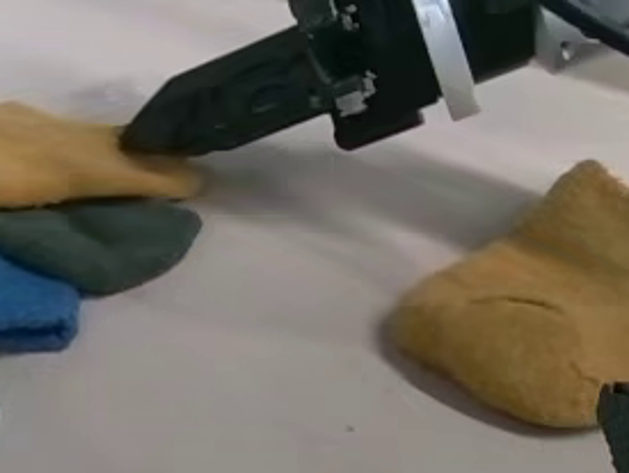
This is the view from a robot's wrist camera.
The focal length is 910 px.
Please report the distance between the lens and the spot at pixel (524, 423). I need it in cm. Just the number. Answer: 22.6
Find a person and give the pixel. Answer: not visible
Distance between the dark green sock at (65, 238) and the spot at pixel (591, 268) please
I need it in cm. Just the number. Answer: 16.0
